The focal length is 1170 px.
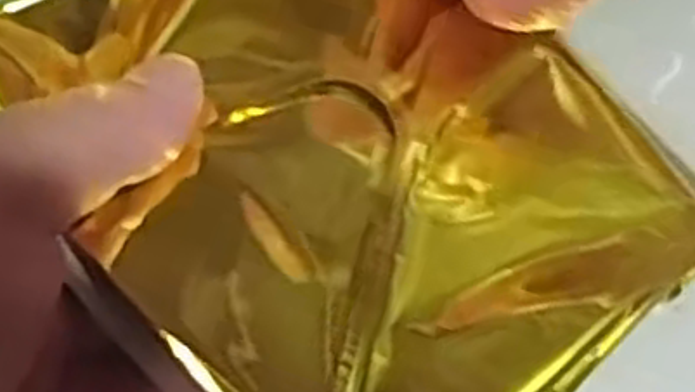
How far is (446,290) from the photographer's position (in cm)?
23.3

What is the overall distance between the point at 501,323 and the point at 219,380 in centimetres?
5.9

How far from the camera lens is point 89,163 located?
0.20 meters

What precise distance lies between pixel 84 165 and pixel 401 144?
7.0cm

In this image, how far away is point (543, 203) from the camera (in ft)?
0.80

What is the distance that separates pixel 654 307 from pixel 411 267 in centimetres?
5.7

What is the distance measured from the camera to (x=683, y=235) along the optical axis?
252 mm

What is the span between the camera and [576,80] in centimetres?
26.3

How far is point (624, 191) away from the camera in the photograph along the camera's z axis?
252 mm

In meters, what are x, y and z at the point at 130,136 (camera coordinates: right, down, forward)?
(-0.040, -0.011, 0.215)

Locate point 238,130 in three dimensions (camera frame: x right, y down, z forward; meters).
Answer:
(-0.022, -0.013, 0.242)

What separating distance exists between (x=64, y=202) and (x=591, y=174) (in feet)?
0.38

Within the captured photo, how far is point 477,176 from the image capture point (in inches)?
9.61

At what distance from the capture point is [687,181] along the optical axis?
25.8 centimetres

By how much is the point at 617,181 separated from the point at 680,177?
0.02 m

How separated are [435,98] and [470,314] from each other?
4.8cm

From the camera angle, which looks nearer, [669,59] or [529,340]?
[529,340]

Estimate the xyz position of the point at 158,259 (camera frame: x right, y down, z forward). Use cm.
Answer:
(-3.6, 1.2, 22.7)

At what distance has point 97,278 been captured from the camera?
0.22 meters
